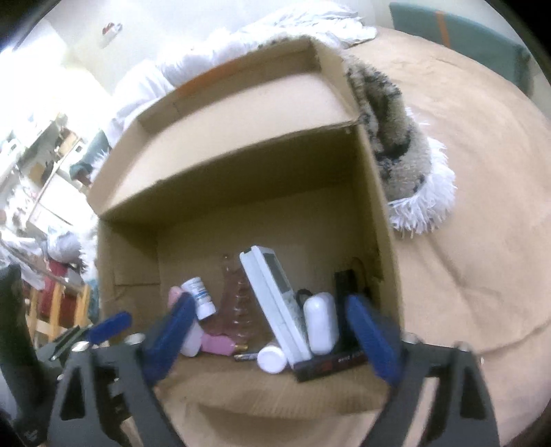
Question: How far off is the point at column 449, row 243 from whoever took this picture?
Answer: 178 millimeters.

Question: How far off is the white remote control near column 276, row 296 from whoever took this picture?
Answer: 174 millimeters.

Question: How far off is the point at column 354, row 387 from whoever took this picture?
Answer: 121 millimeters.

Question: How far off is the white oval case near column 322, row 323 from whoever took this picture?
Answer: 163 millimeters.

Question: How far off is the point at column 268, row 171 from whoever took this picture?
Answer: 165 millimeters.

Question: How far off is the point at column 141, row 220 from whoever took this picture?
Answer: 226 millimeters.

